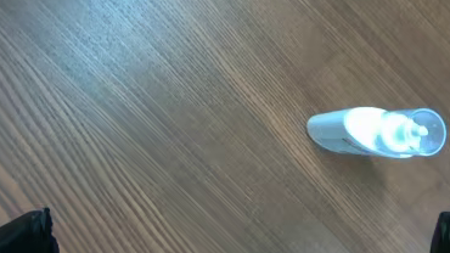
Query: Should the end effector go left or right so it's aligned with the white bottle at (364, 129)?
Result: right
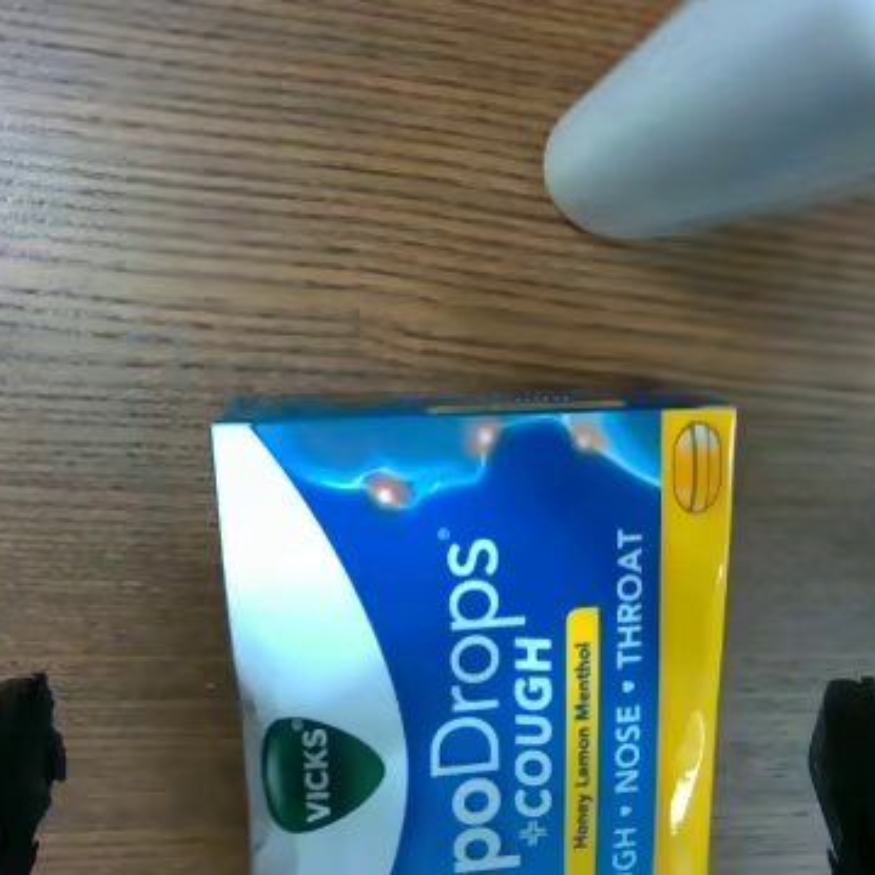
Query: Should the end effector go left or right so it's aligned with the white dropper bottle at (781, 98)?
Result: right
